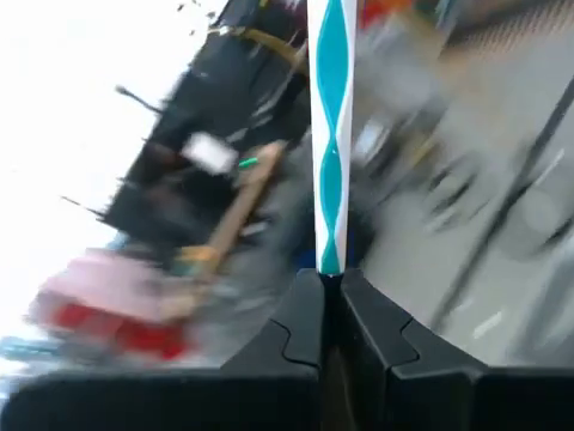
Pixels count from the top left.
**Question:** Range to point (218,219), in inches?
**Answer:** 113.3 in

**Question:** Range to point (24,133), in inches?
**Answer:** 111.9 in

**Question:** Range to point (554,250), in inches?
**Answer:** 53.4 in

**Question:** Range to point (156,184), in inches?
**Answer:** 111.4 in

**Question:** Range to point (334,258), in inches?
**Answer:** 3.8 in

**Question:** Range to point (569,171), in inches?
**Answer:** 56.6 in

